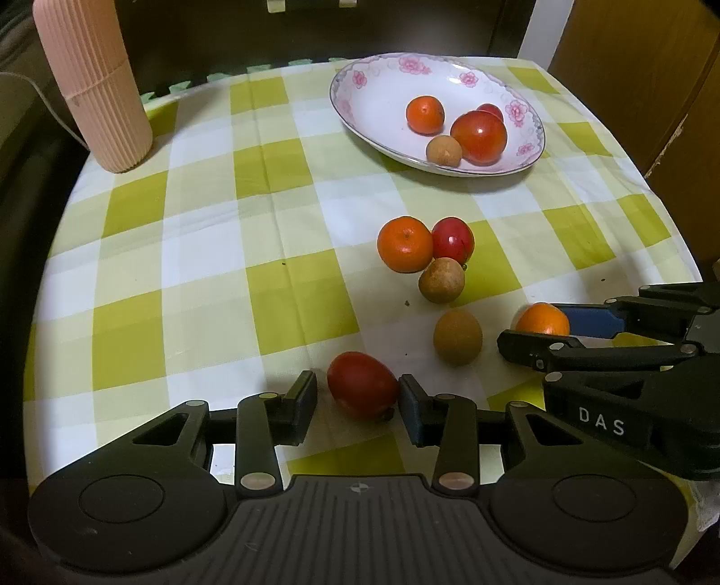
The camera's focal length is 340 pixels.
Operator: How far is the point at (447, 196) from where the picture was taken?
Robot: 22.6 centimeters
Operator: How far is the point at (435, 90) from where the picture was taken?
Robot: 27.2 centimeters
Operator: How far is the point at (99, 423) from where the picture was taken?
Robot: 13.9 centimeters
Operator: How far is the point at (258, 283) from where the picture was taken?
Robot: 18.7 centimeters
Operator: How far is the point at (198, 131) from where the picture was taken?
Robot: 24.2 centimeters
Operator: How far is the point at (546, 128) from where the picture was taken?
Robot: 27.5 centimeters
